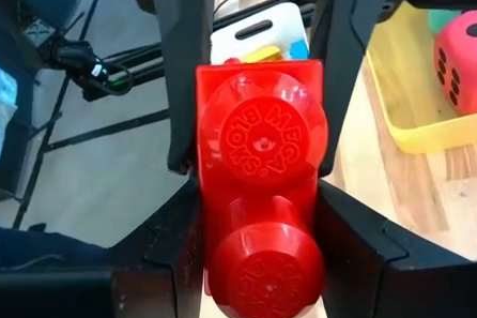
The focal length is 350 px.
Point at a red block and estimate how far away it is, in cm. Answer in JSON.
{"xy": [262, 123], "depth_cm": 6.9}
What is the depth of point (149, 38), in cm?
235.4
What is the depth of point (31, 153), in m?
2.277
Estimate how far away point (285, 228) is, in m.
0.073
